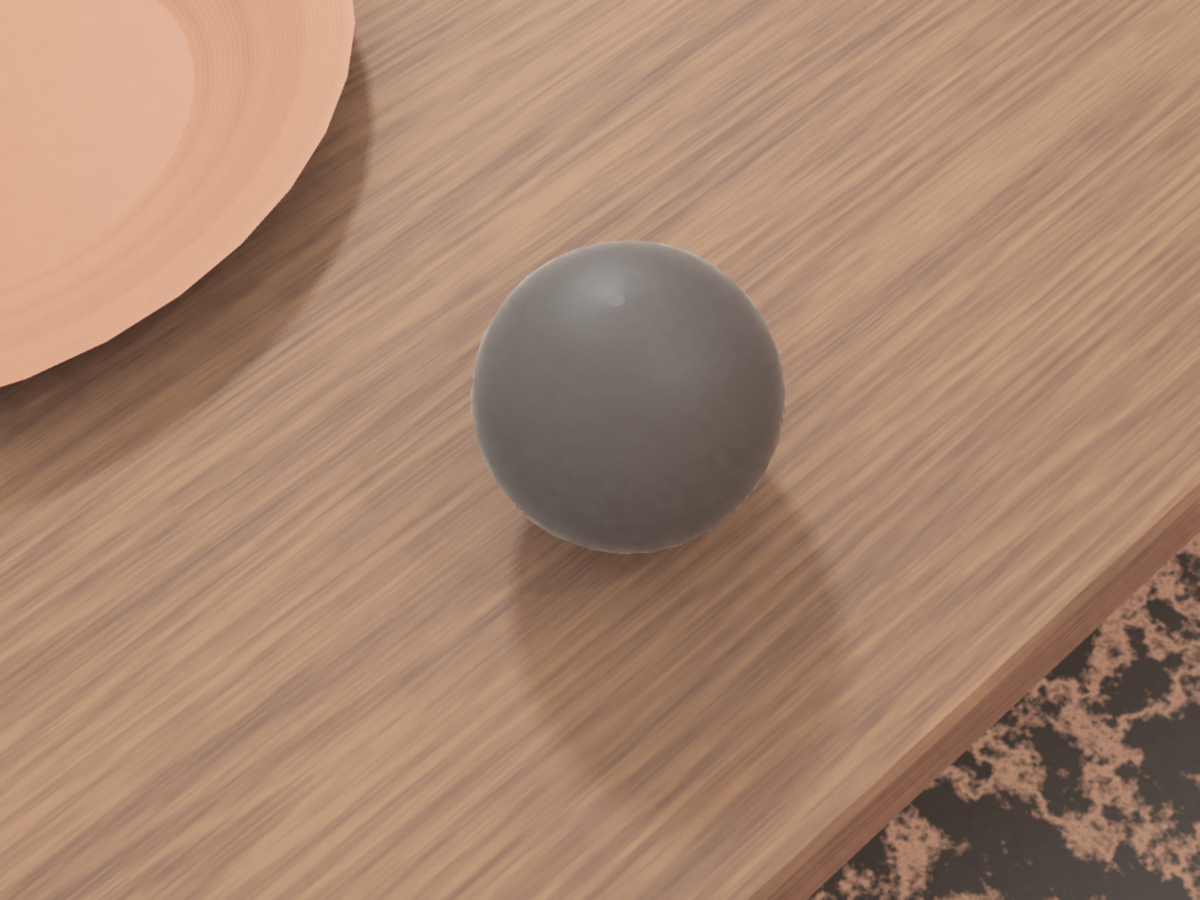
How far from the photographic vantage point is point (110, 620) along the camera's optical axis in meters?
0.361

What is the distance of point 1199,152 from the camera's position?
1.344ft

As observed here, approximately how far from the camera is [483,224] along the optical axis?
417 millimetres

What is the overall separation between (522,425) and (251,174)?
13.6 cm

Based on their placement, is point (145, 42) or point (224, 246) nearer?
point (224, 246)

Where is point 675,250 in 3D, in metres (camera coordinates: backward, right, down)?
(-0.330, 0.016, -0.041)

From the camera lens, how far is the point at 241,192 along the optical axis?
406mm

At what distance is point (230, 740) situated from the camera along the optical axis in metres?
0.342

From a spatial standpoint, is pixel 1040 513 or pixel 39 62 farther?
pixel 39 62

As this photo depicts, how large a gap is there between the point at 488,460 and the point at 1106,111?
200 millimetres

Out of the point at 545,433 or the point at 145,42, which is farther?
the point at 145,42

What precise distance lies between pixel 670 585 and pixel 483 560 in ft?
0.141

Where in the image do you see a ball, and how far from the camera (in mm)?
(628, 396), 308 mm

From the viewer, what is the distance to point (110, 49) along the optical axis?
0.460m

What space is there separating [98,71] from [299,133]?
0.269ft

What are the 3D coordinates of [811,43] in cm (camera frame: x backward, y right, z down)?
(-44.3, 5.8, -11.2)

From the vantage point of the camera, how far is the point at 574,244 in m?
0.410

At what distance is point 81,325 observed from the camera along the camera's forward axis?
385 mm
